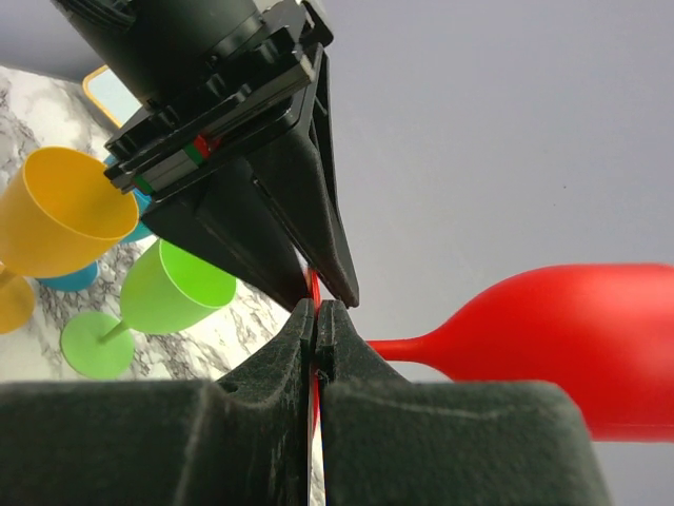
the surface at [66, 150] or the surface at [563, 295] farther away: surface at [66, 150]
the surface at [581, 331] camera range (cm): 16.7
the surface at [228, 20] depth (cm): 13.2
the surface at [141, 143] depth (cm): 14.0
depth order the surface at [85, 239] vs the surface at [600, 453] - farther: surface at [600, 453]
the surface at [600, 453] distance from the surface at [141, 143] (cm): 82.4
